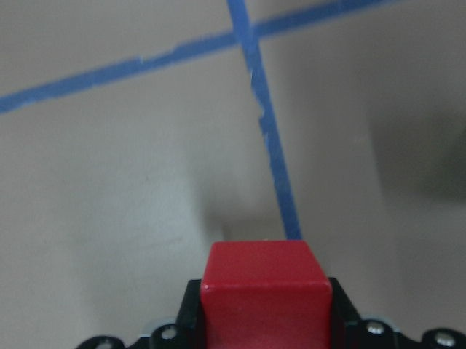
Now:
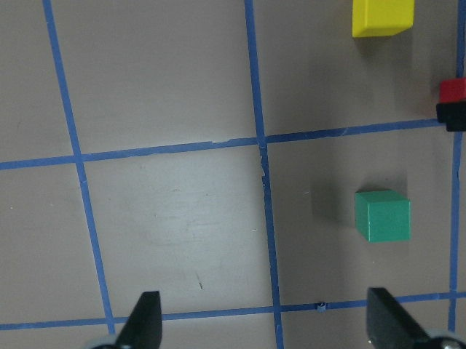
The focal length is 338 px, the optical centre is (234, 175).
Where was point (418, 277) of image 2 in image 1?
out of view
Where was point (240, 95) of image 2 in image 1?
out of view
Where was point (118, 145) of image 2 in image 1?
out of view
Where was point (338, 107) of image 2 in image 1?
out of view
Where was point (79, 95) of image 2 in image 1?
out of view
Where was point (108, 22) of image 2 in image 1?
out of view
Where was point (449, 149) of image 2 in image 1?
out of view
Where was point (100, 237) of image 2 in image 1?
out of view
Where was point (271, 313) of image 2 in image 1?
out of view
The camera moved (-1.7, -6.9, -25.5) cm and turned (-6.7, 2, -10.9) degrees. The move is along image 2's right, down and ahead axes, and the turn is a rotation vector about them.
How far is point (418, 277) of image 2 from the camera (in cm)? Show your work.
Match in image 1: out of view, so can't triangulate
Depth by eye ≈ 45.6 cm
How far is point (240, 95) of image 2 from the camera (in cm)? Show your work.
Match in image 1: out of view, so can't triangulate
Depth by eye ≈ 41.6 cm
